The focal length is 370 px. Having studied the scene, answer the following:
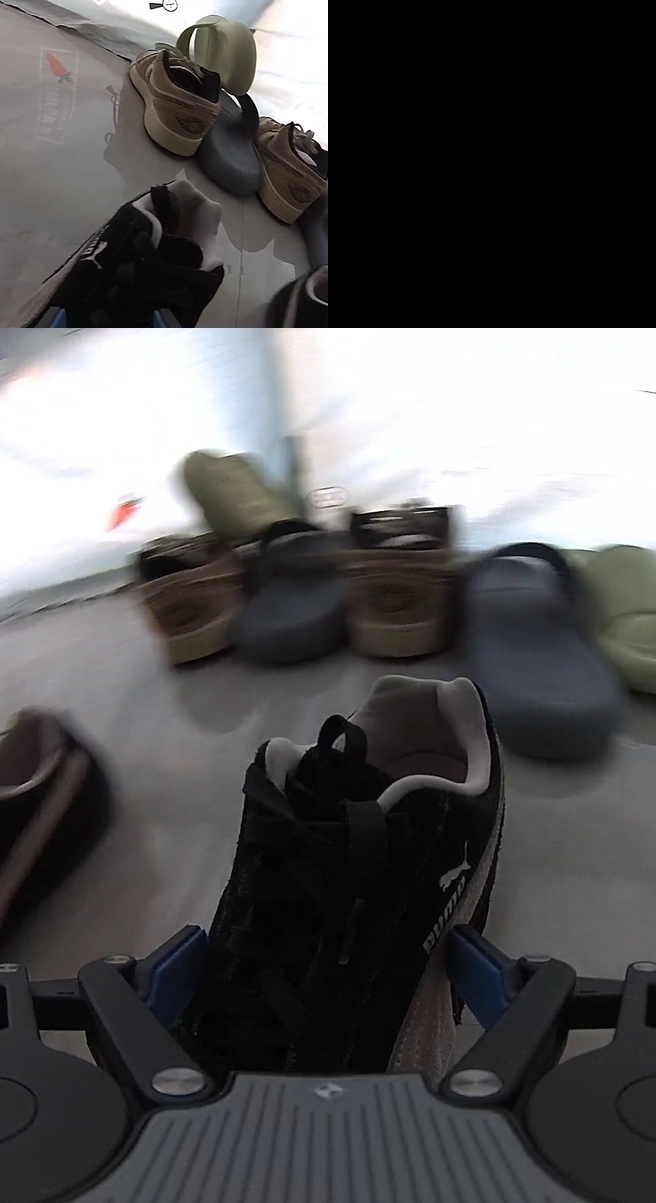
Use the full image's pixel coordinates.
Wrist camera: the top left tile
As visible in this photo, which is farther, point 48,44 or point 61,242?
point 48,44

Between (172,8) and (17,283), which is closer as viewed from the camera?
(17,283)

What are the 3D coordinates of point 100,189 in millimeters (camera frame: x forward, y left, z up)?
(360, 62, -25)

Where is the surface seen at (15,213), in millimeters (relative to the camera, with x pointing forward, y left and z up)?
(285, 122, -39)

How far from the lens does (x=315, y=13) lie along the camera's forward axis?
1.877 feet

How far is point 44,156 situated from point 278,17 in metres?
0.475

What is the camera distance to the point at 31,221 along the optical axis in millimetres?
287

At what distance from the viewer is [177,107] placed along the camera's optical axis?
445 millimetres

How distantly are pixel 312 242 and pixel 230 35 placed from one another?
11.59 inches

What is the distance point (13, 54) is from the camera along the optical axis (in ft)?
1.578

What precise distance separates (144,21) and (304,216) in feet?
1.471

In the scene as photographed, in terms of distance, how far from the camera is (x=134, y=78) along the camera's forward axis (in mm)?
569

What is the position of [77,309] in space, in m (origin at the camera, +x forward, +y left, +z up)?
(0.187, 0.047, -0.079)

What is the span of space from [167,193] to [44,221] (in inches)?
4.74

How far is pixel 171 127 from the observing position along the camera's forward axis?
451mm

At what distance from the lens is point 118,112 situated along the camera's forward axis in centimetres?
49.1

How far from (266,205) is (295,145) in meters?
0.123

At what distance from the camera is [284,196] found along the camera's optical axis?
48.7 centimetres

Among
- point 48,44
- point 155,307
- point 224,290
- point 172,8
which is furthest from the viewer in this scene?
point 172,8

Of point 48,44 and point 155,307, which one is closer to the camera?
point 155,307

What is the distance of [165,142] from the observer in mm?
459

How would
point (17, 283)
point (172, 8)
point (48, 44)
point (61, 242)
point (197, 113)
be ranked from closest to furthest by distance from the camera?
point (17, 283)
point (61, 242)
point (197, 113)
point (48, 44)
point (172, 8)

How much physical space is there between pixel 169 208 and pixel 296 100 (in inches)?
20.65
